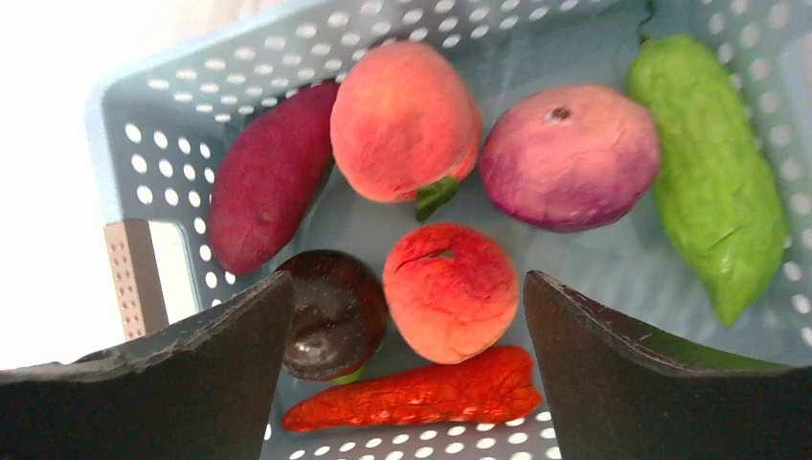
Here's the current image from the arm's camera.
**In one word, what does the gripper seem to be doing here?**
Grasping

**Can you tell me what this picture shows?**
A gripper with two dark fingers reaches into a light-blue perforated basket holding several colourful fruits and vegetables, including peach-like fruits, a green gourd-like one and a long red one.

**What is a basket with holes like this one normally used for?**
Holding or carrying things

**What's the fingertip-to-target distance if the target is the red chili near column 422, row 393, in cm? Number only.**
8

